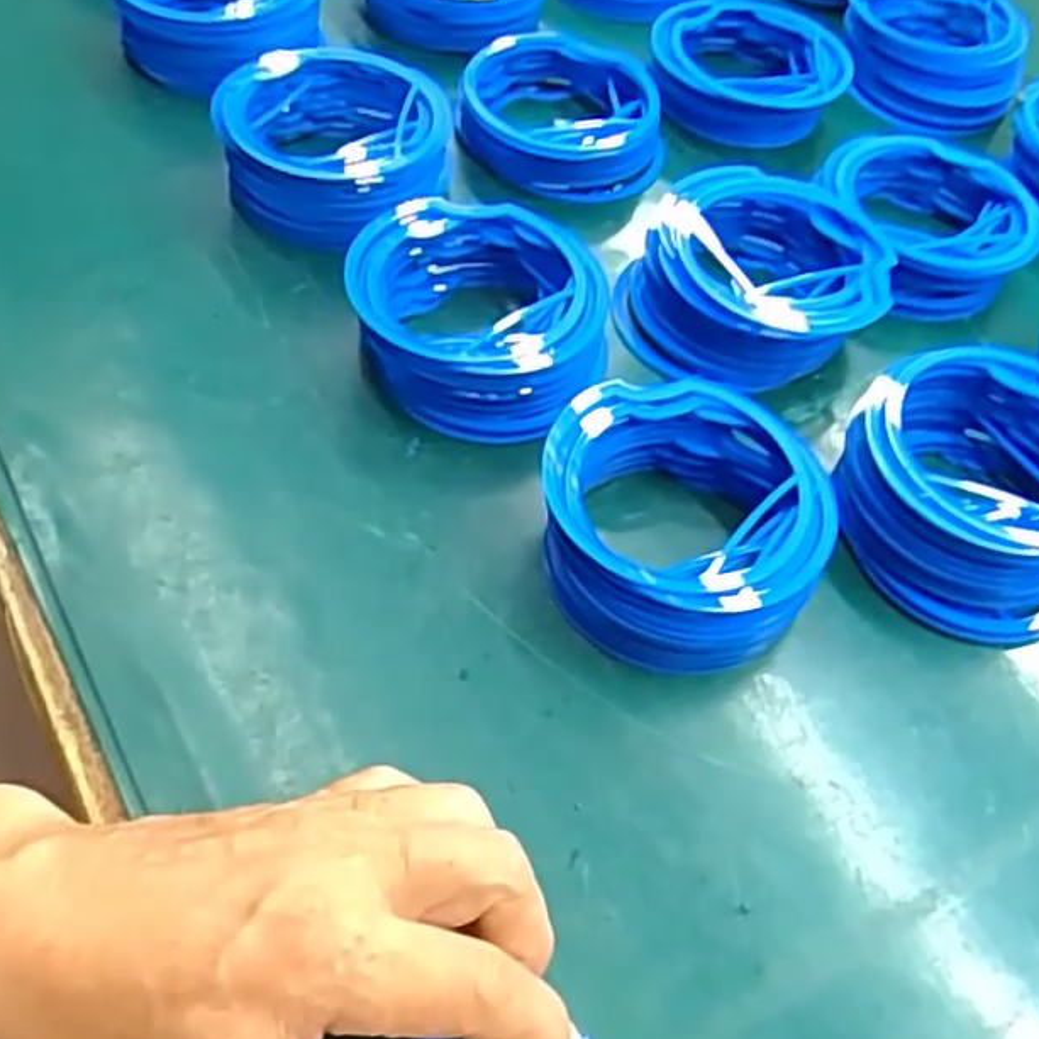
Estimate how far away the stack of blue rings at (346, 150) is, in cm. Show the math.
Endpoints: (214, 128), (452, 128)
Real span ≈ 10.7 cm
Span in pixels = 452 − 214 = 238 px
Focal length ≈ 1050 px
Distance from the camera = focal length × real span / span in pixels = 1050 × 10.7 / 238 = 47.2 cm
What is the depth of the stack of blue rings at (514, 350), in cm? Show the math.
Endpoints: (348, 302), (609, 302)
Real span ≈ 10.5 cm
Span in pixels = 609 − 348 = 261 px
Distance from the camera = focal length × real span / span in pixels = 1050 × 10.5 / 261 = 42.2 cm
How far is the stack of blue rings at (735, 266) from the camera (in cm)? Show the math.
Endpoints: (613, 292), (892, 292)
Real span ≈ 12.1 cm
Span in pixels = 892 − 613 = 279 px
Distance from the camera = focal length × real span / span in pixels = 1050 × 12.1 / 279 = 45.5 cm
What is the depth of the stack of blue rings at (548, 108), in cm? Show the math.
Endpoints: (457, 118), (660, 118)
Real span ≈ 10.0 cm
Span in pixels = 660 − 457 = 203 px
Distance from the camera = focal length × real span / span in pixels = 1050 × 10.0 / 203 = 51.7 cm
